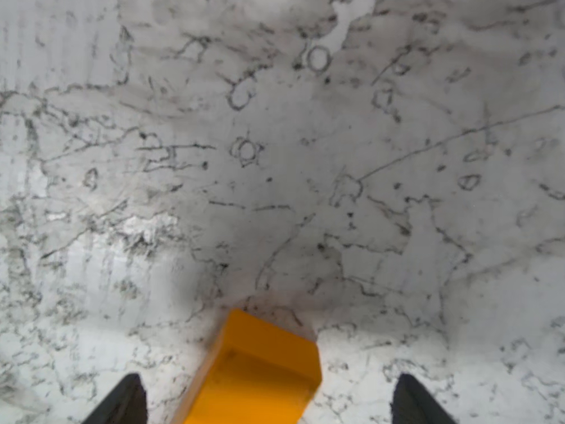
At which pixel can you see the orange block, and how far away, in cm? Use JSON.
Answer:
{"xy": [235, 414], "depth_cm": 10.5}

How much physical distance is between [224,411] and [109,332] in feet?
0.13

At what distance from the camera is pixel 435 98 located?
3.52 inches

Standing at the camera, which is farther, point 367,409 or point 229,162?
point 367,409

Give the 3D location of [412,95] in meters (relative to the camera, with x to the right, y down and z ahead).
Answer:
(0.031, -0.026, 0.089)

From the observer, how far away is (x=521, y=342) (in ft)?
0.38

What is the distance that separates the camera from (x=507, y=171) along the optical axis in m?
0.10

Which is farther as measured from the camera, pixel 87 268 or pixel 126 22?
pixel 87 268

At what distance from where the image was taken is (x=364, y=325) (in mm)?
113

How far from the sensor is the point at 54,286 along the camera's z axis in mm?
106

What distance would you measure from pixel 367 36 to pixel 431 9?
0.01 m

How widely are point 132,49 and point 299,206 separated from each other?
0.175 feet

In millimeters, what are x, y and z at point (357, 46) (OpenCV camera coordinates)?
(17, -36, 85)

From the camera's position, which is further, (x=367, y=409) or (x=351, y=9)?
(x=367, y=409)

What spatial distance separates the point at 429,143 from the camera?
0.09m

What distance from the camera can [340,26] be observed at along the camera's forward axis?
0.08 meters

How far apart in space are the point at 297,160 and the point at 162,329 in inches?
2.43

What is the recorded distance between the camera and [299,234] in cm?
10.2
